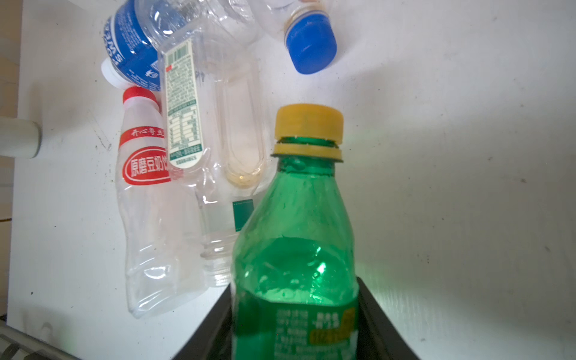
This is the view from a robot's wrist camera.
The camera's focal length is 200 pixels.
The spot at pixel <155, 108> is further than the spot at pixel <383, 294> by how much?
~71 mm
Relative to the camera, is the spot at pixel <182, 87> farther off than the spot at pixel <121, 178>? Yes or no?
no
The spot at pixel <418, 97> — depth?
~129 mm
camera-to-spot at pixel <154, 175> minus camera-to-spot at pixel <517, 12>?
~52 mm
